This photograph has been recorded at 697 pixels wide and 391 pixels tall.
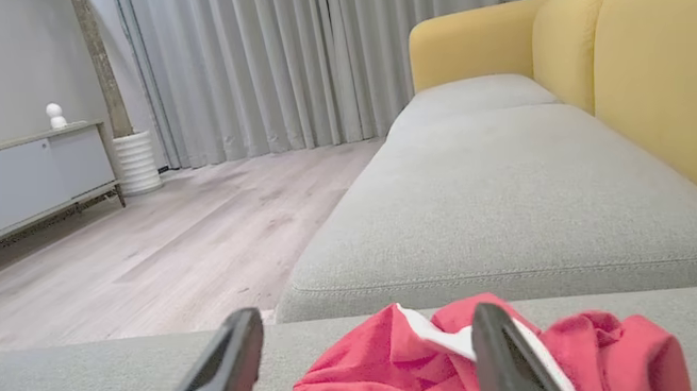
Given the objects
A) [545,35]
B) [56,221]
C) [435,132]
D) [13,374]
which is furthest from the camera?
[56,221]

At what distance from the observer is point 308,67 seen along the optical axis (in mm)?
3706

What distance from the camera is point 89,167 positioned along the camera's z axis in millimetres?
2823

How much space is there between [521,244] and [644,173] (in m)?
0.28

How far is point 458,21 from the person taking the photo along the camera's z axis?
105.56 inches

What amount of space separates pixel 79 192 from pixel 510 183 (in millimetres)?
2527

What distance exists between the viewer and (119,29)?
3.84 meters

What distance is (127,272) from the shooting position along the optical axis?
189.6 centimetres

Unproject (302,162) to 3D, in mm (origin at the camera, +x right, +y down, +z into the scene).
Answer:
(-282, -199, 3326)

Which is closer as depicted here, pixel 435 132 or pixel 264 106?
pixel 435 132

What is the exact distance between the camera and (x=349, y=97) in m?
3.68

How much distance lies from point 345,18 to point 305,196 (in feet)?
5.17

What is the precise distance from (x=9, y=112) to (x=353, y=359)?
10.250ft

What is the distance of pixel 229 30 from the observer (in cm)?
374.3

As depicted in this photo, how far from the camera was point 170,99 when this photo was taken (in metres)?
3.93

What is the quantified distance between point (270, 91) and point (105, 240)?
1.76 metres

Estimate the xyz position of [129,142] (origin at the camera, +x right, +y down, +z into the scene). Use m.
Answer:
(-1.301, -0.304, 3.228)

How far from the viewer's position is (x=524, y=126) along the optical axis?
114.8 centimetres

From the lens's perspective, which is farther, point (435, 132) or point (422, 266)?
point (435, 132)

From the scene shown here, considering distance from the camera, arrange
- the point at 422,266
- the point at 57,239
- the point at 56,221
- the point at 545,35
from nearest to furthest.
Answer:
the point at 422,266 < the point at 545,35 < the point at 57,239 < the point at 56,221

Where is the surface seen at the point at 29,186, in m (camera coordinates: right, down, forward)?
(-1.439, -0.037, 2.415)

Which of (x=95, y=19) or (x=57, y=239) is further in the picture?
(x=95, y=19)

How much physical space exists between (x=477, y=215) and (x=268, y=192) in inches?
82.70
